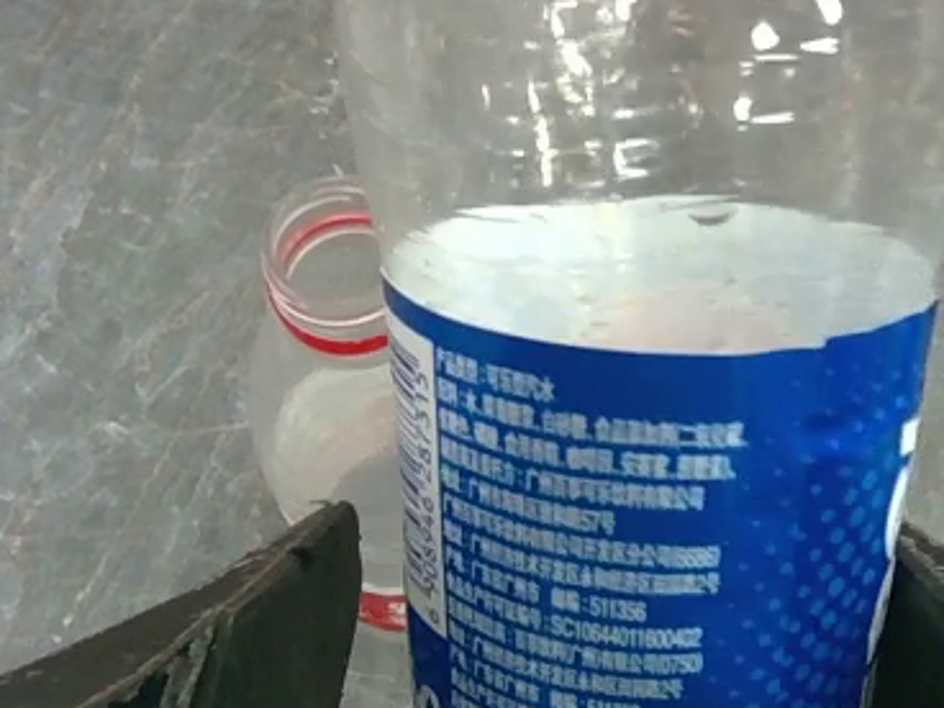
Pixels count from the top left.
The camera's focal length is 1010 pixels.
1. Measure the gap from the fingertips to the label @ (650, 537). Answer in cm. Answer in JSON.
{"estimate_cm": 5.6}
